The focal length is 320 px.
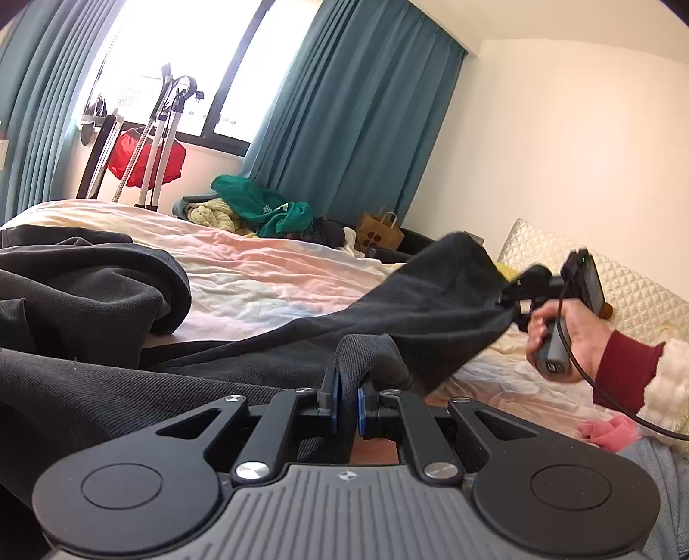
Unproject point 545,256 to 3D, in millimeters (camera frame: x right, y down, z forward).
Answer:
(1052, -241, 1487)

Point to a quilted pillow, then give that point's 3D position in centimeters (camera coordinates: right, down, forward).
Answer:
(625, 297), at (131.7, -1.7, 111.4)

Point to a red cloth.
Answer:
[171,163]

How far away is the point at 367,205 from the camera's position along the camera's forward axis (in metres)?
2.280

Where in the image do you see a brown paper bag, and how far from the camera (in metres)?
(381, 235), 2.081 metres

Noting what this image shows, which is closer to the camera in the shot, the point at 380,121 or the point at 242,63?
the point at 242,63

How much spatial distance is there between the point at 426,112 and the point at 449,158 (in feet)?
1.376

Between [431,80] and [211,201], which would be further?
[431,80]

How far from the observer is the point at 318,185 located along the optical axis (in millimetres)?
1993

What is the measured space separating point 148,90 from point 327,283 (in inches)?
71.94

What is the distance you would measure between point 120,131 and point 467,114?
228.0 centimetres

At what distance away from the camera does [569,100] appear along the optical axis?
4.467 feet

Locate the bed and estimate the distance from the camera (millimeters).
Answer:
(267, 276), 600 millimeters

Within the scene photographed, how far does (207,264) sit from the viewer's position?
536 mm

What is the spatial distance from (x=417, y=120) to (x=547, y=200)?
1.181 m

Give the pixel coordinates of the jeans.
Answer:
(439, 293)

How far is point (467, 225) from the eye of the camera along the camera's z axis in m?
2.029

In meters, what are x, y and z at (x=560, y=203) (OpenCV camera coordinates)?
(1.202, -0.555, 1.488)

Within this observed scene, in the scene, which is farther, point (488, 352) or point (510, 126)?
point (510, 126)

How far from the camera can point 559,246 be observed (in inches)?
56.31

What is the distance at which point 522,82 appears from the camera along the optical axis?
163.8cm

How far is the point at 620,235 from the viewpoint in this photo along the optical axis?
1184 mm
